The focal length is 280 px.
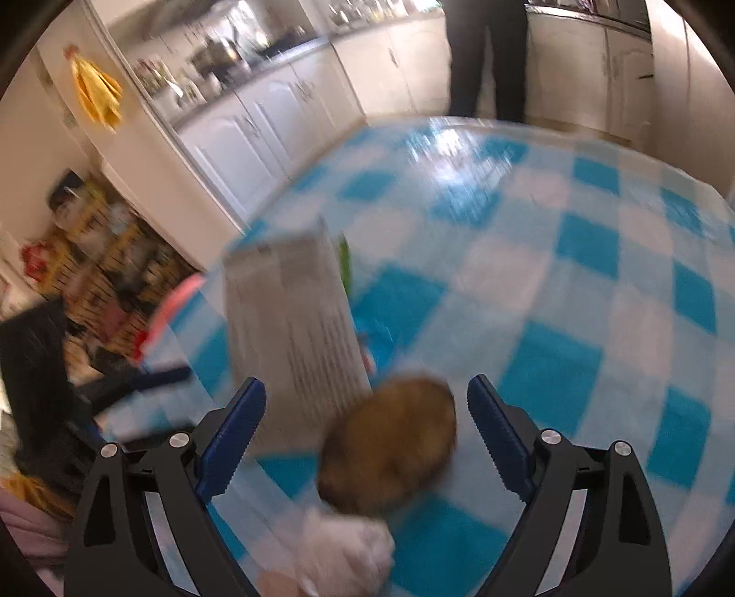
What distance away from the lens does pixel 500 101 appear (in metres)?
1.042

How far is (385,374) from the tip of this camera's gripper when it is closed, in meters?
0.044

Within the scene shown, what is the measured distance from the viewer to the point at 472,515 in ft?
0.356

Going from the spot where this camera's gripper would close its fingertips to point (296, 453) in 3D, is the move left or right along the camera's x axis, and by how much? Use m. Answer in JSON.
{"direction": "left", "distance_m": 0.047}

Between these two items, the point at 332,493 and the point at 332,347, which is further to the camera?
the point at 332,347

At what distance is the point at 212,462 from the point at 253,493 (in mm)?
121

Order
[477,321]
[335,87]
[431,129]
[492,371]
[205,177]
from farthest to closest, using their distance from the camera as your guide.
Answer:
[335,87], [205,177], [431,129], [477,321], [492,371]

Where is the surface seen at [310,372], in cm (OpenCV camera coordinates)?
(-3.5, 4.0, 16.3)

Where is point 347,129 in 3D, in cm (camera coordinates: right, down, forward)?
(-15.9, -122.6, 171.2)

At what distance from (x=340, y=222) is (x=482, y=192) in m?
0.140

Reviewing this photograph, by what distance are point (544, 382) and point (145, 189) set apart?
1.160 meters

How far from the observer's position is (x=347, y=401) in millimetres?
159

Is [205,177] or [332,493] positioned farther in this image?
[205,177]

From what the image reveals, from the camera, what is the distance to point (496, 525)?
0.101 m

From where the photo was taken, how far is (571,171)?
0.706 feet

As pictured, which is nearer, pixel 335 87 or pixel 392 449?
pixel 392 449

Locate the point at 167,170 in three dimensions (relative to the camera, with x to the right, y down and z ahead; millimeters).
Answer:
(-731, -484, 744)

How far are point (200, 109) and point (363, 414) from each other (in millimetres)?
1480

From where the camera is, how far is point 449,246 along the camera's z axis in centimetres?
21.1

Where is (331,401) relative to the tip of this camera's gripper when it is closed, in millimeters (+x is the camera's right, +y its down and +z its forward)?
(-24, 21, 30)

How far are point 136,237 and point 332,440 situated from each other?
60.82 inches

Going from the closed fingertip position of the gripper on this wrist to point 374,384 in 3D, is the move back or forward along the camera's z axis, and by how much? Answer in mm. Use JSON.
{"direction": "forward", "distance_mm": 40}

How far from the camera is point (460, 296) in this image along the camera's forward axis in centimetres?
18.4

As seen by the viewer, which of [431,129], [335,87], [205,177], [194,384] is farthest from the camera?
[335,87]

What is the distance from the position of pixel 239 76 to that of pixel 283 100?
0.316 metres

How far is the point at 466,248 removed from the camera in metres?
0.205

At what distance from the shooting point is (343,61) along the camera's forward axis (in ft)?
4.559
